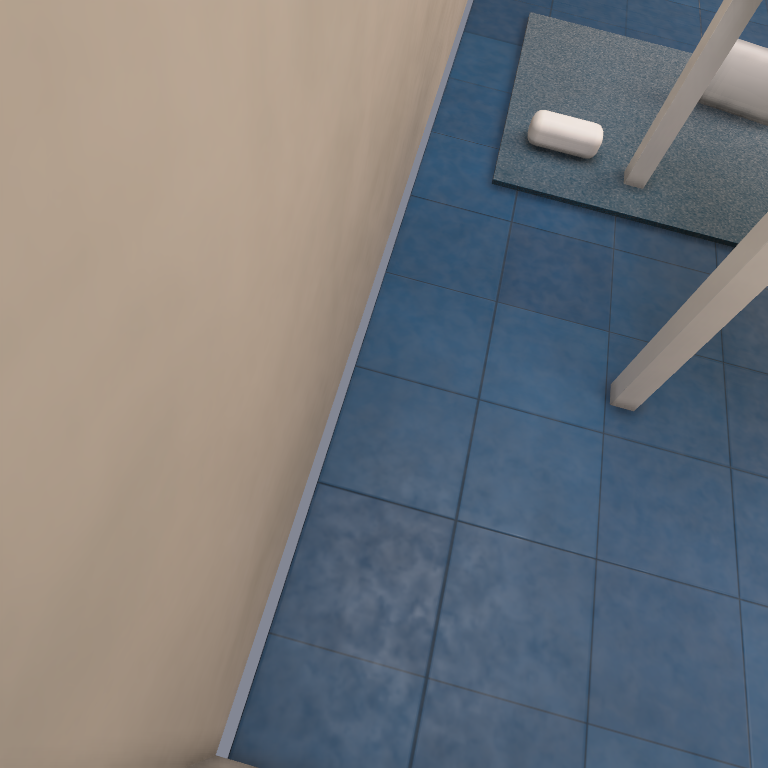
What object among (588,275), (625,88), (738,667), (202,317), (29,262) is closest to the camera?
(29,262)

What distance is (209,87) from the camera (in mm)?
294

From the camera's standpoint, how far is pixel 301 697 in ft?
3.351

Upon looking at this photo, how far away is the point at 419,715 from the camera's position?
102.8 cm

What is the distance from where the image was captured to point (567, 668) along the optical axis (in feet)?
3.589

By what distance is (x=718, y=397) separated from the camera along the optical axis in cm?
144.2

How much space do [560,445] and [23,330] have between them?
1250mm

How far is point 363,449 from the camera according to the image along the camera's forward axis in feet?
4.156

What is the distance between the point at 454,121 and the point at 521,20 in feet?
2.309

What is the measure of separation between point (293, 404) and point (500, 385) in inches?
28.19

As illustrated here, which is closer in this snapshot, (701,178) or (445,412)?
(445,412)

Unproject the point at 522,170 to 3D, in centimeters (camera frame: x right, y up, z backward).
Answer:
(41.5, 64.0, -174.9)

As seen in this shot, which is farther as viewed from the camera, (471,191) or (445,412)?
(471,191)

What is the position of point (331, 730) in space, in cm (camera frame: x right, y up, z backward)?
(-9.0, -59.5, -100.2)

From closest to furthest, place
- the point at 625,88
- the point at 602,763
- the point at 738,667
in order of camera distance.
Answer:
the point at 602,763
the point at 738,667
the point at 625,88

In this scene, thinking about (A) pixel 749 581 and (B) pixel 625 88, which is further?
(B) pixel 625 88

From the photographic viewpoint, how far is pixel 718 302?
104.4 centimetres

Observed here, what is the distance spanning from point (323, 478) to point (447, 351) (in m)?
0.441

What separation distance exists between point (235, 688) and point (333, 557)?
0.281 metres

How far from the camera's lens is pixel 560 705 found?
3.482 feet

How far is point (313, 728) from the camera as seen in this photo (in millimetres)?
1001

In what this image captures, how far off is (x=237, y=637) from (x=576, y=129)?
1.627 metres

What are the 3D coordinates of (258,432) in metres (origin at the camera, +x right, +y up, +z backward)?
(-0.134, -0.052, -0.624)
